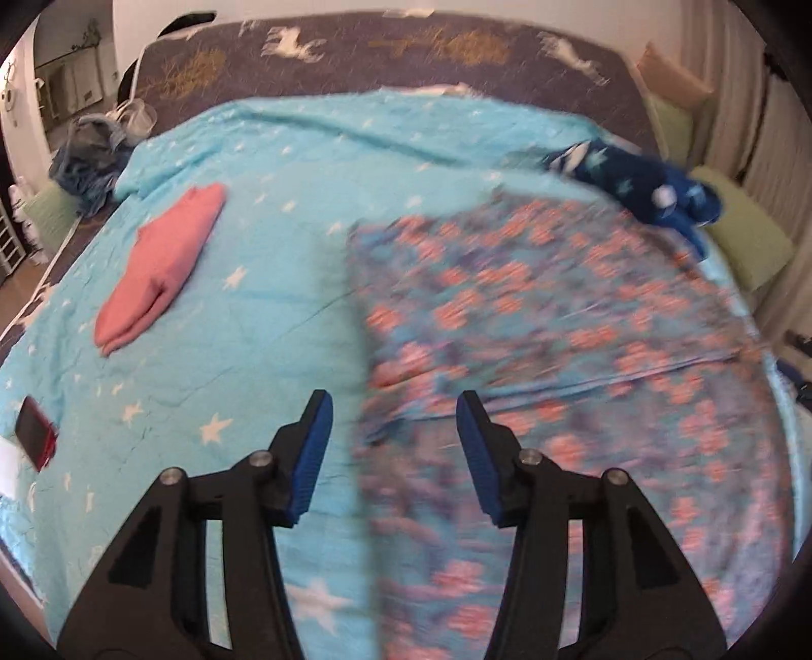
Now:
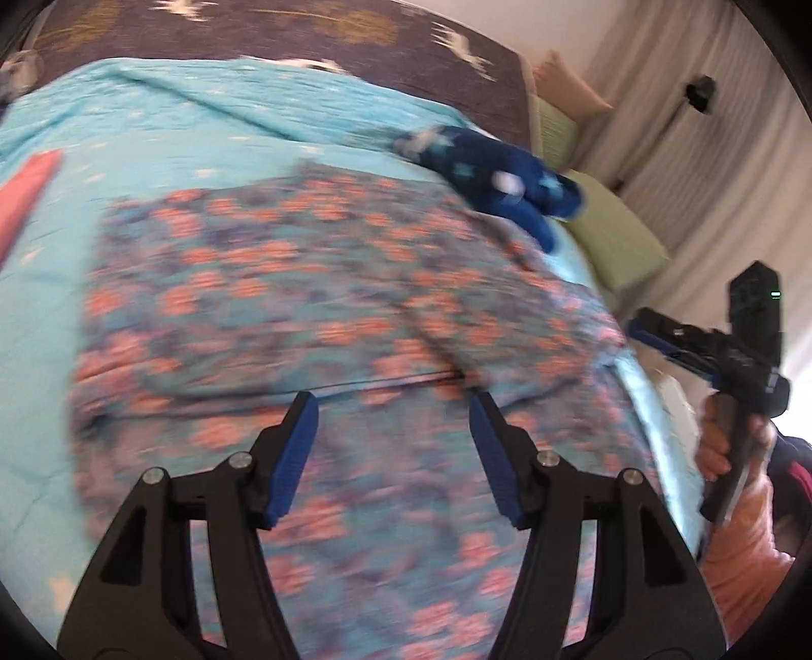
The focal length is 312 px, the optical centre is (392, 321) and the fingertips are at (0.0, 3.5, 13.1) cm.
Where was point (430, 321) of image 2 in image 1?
[643, 326]
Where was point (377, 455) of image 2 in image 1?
[624, 435]
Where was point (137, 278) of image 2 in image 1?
[407, 296]
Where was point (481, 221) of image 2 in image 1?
[649, 235]
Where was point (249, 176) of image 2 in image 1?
[453, 203]
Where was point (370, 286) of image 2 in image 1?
[595, 299]
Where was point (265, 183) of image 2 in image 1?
[477, 209]
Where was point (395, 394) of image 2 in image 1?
[630, 386]
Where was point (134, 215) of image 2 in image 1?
[375, 239]
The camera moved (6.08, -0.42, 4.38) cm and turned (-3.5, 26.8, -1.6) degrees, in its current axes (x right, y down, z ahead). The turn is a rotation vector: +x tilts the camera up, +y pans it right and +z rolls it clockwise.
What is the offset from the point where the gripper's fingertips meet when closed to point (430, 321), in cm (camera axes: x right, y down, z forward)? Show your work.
Match in image 1: (643, 326)
Lens distortion: too large to triangulate
Depth ~ 19.7 cm
Right of the camera = (x - centre x) * depth / focal length = (430 - 392) * 19.7 / 312 = 2.4 cm
Down from the camera = (y - centre y) * depth / focal length = (321 - 321) * 19.7 / 312 = 0.0 cm
Offset = (right, down, depth) - fingertips = (2.4, 0.0, 19.7) - (0.0, 3.5, 13.1) = (2.4, -3.5, 6.6) cm
Would the fingertips close on that exact spot? no
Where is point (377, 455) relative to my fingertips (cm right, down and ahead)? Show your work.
Match in image 1: (624, 435)
Lens distortion: too large to triangulate
Depth ~ 12.9 cm
Right of the camera ~ -0.7 cm
Down from the camera ~ 6.0 cm
Offset = (right, down, depth) - fingertips = (-0.7, 6.0, 12.9) - (0.0, 3.5, 13.1) = (-0.7, 2.5, -0.2) cm
Would the fingertips close on that exact spot? no
